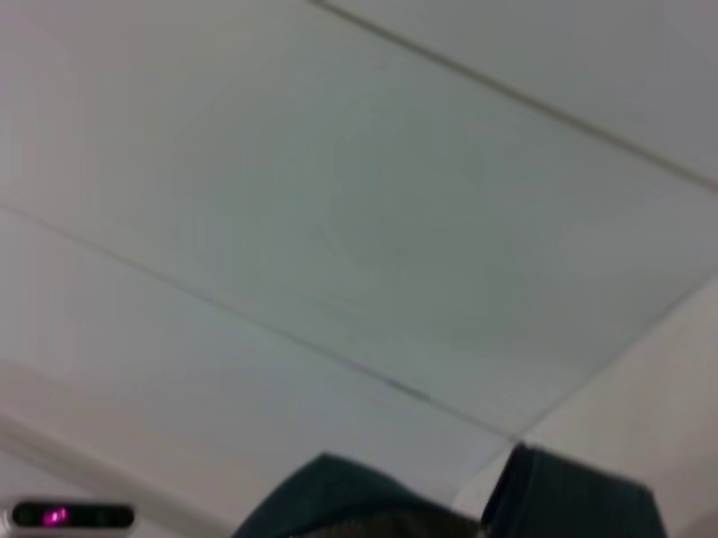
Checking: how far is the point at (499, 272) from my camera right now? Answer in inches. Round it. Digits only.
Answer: 23
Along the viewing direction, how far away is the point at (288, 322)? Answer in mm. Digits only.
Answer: 715
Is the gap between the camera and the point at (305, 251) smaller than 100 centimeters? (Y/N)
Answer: Y
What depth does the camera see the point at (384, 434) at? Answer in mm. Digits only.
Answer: 828
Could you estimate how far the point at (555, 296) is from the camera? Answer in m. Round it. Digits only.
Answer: 0.58
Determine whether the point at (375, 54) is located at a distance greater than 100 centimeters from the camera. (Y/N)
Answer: N
